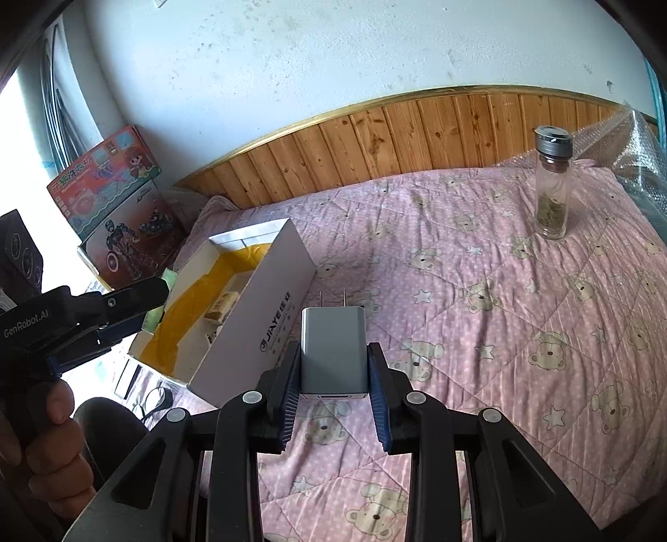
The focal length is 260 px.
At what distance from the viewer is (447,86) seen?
0.439 m

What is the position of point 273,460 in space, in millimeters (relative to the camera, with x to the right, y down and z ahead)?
(-72, 215, 251)

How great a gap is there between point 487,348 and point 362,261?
264 millimetres

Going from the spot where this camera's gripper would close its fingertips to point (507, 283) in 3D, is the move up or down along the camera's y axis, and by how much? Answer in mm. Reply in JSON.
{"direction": "up", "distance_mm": 35}

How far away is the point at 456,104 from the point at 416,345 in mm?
576

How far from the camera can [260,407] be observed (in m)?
0.077

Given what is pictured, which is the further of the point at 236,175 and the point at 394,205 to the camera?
the point at 236,175

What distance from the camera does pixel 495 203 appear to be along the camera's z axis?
0.440 metres

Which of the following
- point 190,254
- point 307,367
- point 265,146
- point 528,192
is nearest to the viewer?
point 307,367

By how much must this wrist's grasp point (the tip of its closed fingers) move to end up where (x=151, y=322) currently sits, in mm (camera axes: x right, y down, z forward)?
(-120, -11, 6)

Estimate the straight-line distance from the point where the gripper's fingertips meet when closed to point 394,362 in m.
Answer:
0.197

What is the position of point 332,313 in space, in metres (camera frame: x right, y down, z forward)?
(0.000, 0.014, 0.121)

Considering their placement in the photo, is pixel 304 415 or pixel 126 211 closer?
pixel 304 415

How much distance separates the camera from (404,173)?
0.655 meters

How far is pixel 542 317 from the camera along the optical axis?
0.818 feet

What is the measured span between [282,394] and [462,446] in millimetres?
65

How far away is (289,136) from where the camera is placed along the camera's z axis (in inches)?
26.11

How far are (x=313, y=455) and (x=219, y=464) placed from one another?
246 millimetres

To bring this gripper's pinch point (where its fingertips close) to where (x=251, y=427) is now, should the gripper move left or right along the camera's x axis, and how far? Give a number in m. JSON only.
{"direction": "left", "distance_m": 0.027}

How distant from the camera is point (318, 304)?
16.64 inches

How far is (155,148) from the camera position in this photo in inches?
31.27

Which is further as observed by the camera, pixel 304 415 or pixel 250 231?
pixel 250 231

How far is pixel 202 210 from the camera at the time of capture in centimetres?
88.0

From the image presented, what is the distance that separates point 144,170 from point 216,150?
0.391 m

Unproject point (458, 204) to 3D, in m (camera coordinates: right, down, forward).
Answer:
(0.267, -0.167, 0.482)

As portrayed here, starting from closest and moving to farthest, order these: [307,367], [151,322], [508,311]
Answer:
[307,367] → [151,322] → [508,311]

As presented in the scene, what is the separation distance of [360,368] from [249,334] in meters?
0.237
